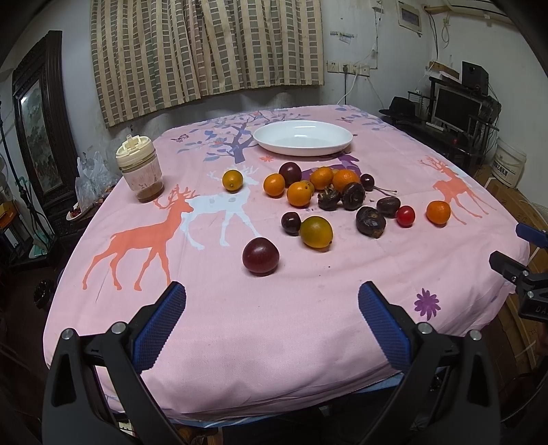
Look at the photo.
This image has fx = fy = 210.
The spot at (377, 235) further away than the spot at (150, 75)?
no

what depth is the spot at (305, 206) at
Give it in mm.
Depth: 316 mm.

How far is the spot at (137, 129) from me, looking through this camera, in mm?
It's 1095 mm away.

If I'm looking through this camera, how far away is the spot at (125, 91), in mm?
It's about 836 mm away.

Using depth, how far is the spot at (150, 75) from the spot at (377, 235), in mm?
1415 mm

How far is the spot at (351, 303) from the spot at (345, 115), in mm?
Just about 804 mm.

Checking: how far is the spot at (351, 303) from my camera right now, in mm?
I'd estimate 178 mm.

